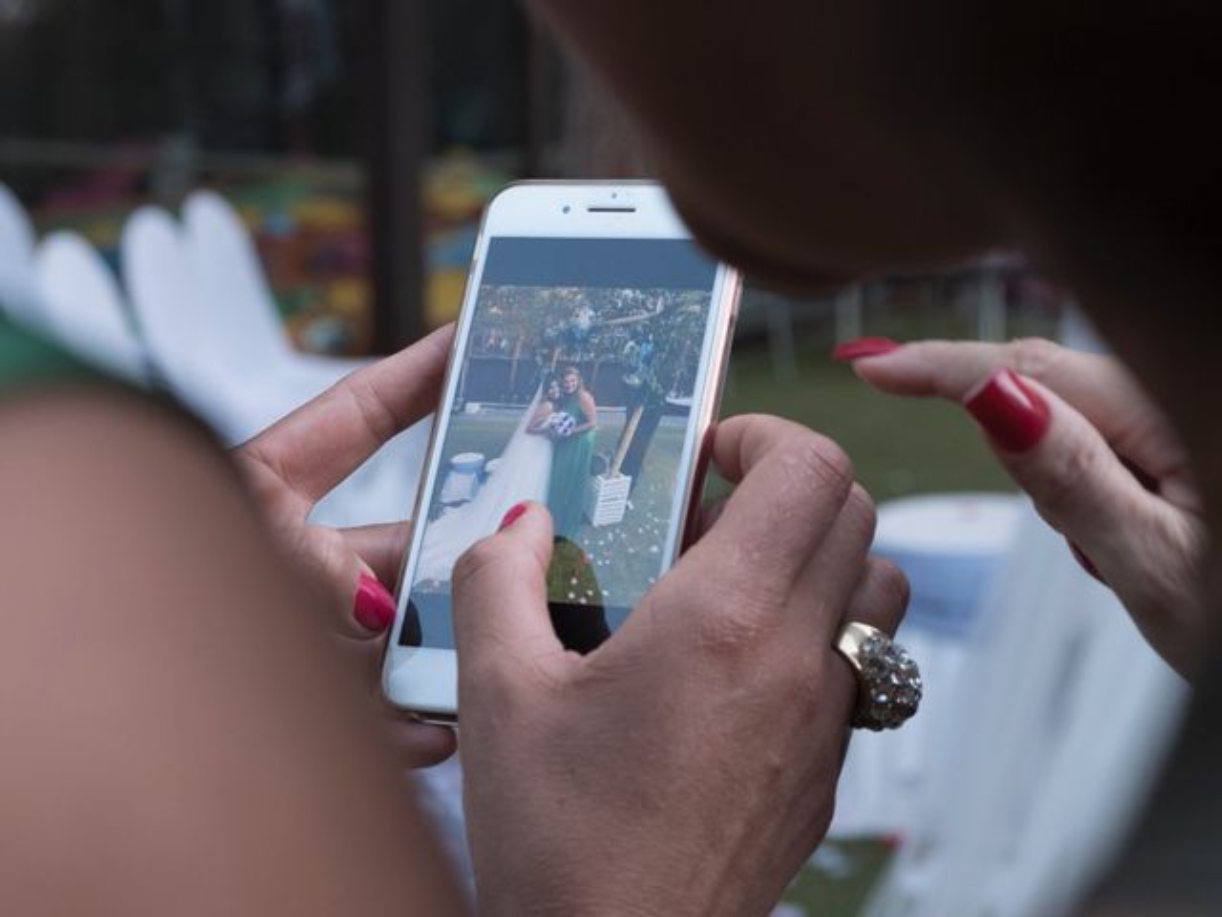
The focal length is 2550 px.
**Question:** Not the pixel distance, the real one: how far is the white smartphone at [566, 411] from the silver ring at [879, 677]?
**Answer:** Roughly 13.0 cm.

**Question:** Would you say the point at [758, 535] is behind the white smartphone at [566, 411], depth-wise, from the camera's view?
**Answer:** No.

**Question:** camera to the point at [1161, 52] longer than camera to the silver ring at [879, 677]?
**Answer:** No.

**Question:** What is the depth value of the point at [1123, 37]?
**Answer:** Estimated at 43.0 cm.

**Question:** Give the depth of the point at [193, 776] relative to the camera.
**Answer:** I'd say 45.1 cm.

